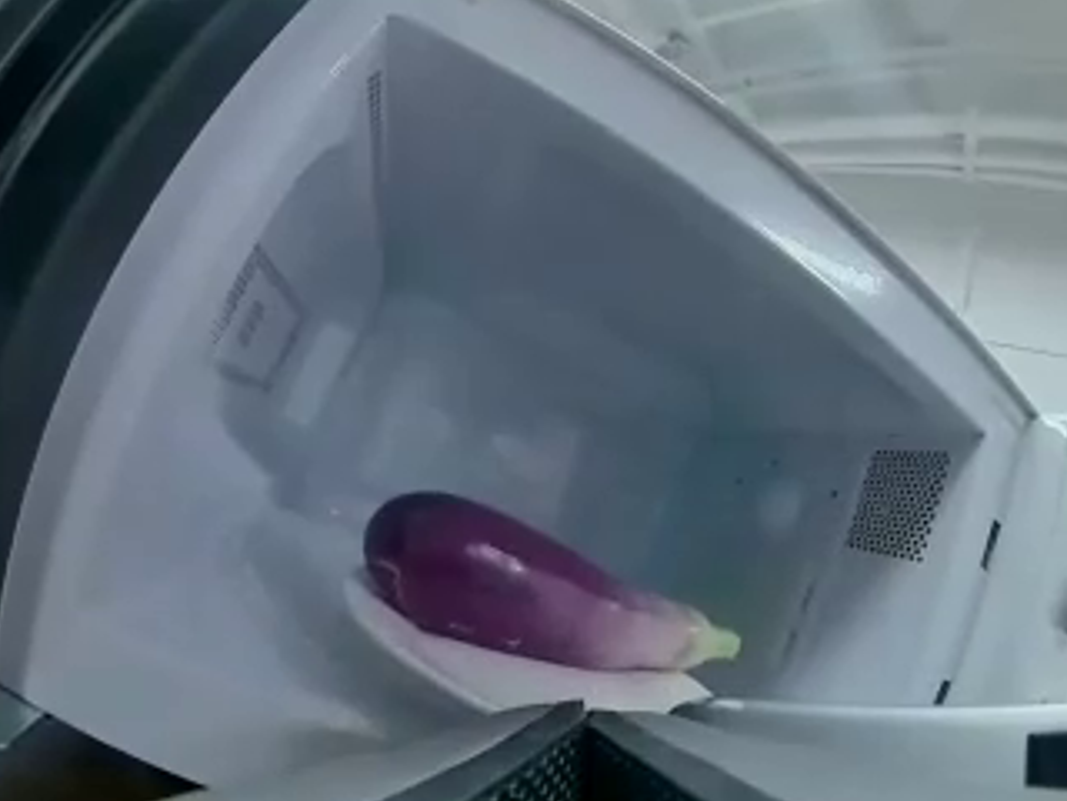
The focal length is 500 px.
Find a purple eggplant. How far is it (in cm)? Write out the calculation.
Pixel: (521, 579)
Opposite edges: (525, 657), (567, 548)
Apparent size = √((567 − 525)² + (657 − 548)²) = 117 px
Actual size ≈ 3.8 cm
Distance = focal length × actual size / apparent size = 500 × 3.8 / 117 = 16.2 cm
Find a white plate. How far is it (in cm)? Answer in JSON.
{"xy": [535, 675], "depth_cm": 15.1}
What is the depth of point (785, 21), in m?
2.04
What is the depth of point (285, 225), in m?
0.17
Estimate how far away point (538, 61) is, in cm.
12.0
